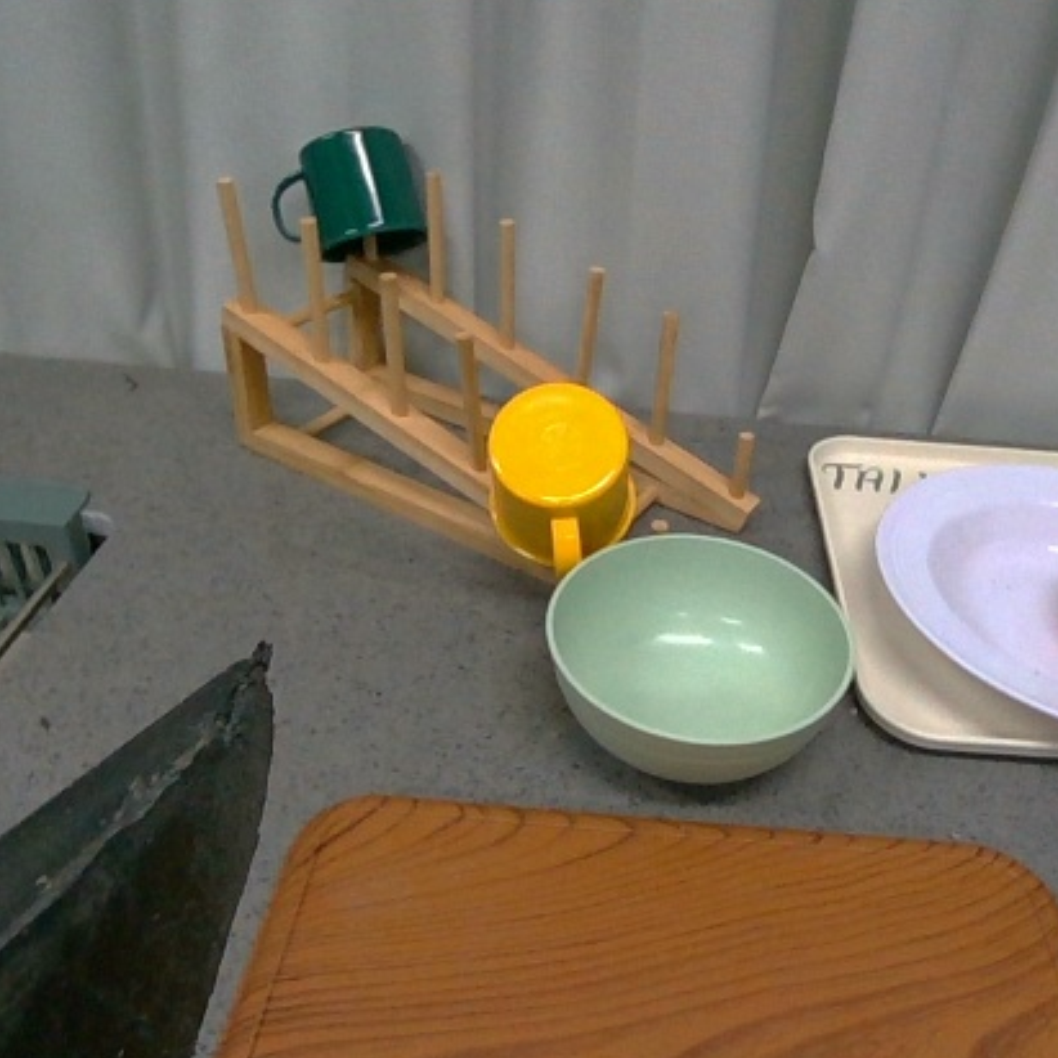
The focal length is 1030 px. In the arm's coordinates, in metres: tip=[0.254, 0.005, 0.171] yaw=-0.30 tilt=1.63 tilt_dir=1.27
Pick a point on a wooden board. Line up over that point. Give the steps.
Wooden board: pixel (462, 958)
Going straight down, the gripper lands: below the picture
Gap right in the picture ≈ -0.051 m
Gap up in the picture ≈ 0.177 m
Picture right, in the arm's axes = (cos(yaw), sin(yaw)) = (cos(-0.30), sin(-0.30)) = (0.955, -0.296)
Picture up, in the arm's axes = (-sin(yaw), cos(yaw)) = (0.296, 0.955)
Move = gap right × picture right + gap up × picture up = -0.051 × (0.955, -0.296) + 0.177 × (0.296, 0.955) = (0.004, 0.184) m
Target = tip + move = (0.254, 0.005) + (0.004, 0.184) = (0.258, 0.189) m
Distance to move = √(0.004² + 0.184²) = 0.184 m
Lined up already (within 0.02 m)? 0.184 ≥ 0.02, so no
